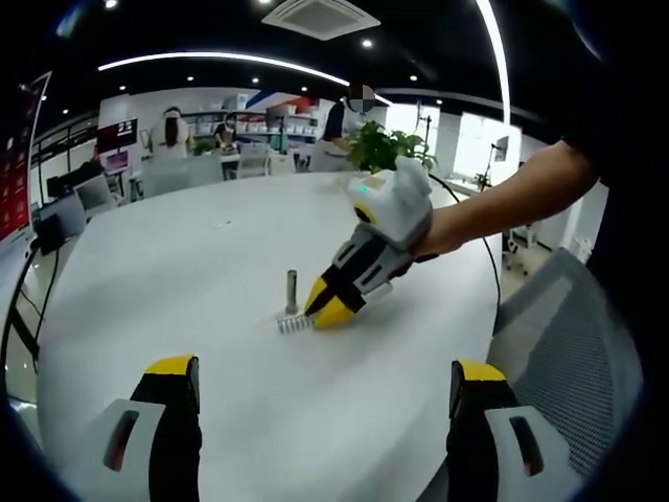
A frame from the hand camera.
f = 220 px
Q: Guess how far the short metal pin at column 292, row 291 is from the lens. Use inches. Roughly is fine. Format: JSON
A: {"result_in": 10}
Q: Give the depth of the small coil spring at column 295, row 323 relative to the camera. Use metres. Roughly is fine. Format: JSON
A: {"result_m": 0.25}
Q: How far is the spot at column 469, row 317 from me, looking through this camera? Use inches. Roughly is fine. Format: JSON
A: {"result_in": 11}
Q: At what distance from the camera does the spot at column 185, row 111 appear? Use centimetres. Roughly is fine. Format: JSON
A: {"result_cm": 298}
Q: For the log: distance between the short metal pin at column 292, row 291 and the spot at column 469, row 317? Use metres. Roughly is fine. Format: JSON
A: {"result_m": 0.26}
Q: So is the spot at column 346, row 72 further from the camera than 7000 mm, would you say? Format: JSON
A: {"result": false}
